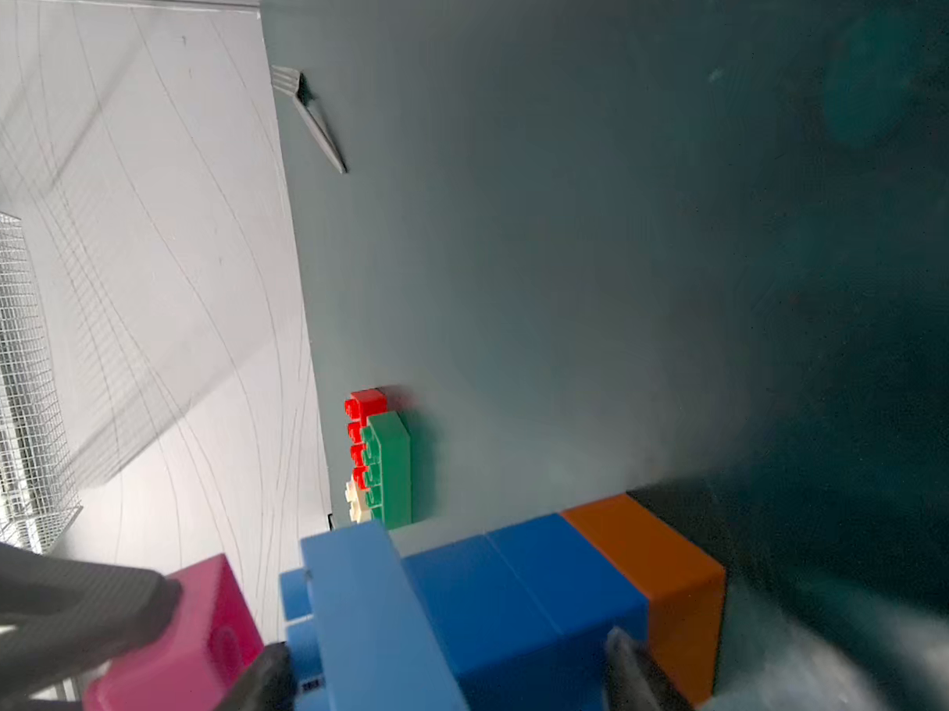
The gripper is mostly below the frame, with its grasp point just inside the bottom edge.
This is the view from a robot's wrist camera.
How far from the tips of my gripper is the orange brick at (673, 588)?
Approximately 0.048 m.

